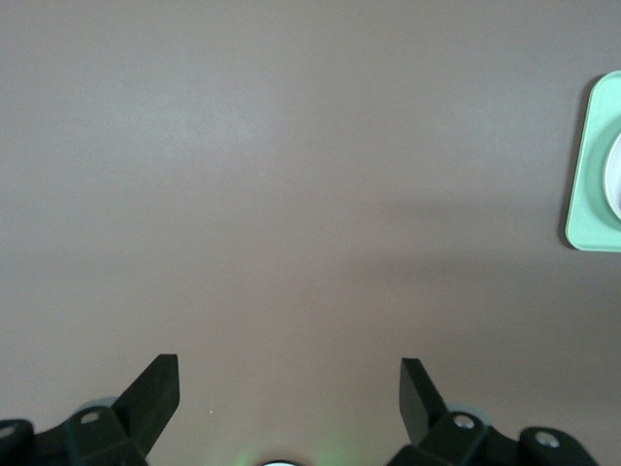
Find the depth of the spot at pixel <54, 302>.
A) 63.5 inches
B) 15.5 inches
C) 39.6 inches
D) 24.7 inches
D)
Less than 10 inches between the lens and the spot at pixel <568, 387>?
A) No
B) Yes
A)
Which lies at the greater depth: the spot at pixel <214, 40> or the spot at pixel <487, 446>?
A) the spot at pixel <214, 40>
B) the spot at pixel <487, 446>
A)
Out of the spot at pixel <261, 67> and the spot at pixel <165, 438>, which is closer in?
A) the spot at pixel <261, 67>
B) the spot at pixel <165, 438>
A)
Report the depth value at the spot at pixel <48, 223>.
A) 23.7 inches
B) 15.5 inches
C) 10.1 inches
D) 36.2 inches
A)
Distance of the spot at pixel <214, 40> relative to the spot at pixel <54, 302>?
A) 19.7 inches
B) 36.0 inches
A)
